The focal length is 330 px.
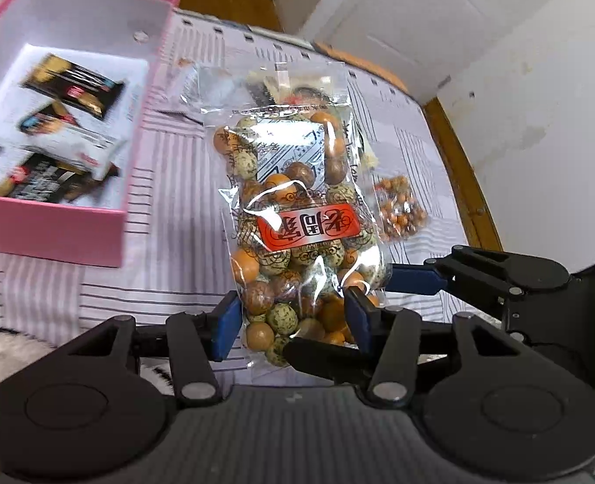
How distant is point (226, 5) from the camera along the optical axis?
118.9 cm

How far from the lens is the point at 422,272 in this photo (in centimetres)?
17.1

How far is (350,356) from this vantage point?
11.5cm

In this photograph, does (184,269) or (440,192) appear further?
(440,192)

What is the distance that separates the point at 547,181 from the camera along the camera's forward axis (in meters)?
1.223

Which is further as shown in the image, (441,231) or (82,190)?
(441,231)

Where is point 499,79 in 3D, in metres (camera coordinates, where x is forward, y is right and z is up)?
(1.358, 1.101, 0.854)

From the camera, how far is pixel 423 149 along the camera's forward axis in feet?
1.907

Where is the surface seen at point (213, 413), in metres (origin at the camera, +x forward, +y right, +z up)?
(0.055, -0.016, -0.033)

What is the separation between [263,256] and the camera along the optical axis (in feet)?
0.463

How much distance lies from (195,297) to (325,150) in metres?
0.178

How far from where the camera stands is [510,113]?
4.420ft

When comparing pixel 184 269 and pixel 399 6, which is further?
pixel 399 6

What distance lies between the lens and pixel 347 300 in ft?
0.424

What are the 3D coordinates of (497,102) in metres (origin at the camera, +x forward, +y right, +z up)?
(1.399, 1.082, 0.726)

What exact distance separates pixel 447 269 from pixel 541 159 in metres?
1.601

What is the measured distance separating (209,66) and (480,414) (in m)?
0.457

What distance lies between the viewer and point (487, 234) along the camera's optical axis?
1.533m

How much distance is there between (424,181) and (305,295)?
46.0 centimetres

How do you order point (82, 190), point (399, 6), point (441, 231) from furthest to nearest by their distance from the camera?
point (399, 6) → point (441, 231) → point (82, 190)

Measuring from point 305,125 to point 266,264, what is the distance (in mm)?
75

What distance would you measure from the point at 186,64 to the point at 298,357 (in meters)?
0.367

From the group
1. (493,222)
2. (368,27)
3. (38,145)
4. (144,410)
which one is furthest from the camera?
(493,222)
